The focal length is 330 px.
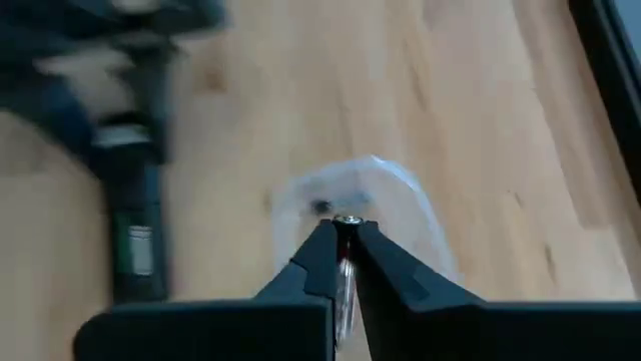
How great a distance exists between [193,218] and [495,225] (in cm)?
22.5

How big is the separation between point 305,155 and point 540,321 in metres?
0.219

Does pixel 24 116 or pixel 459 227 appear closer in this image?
pixel 24 116

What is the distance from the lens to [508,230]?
24.7 cm

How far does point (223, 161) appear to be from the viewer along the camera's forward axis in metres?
0.244

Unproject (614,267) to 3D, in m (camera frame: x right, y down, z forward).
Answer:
(0.224, 0.065, 0.245)

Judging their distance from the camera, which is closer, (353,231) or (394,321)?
(394,321)

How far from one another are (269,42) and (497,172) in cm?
21.4

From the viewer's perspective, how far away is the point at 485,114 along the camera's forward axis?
0.269 meters

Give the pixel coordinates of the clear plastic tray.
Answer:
(376, 217)

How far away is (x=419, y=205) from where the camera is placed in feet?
0.808

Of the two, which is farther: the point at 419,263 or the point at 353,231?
the point at 353,231

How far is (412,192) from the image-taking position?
0.815ft

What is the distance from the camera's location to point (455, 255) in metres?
0.239

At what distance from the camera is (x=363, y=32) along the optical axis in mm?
281

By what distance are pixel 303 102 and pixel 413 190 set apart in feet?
0.360

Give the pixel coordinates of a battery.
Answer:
(345, 263)

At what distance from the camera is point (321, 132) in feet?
0.837

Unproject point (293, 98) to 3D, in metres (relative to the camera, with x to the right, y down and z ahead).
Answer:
(-0.021, -0.066, 0.261)
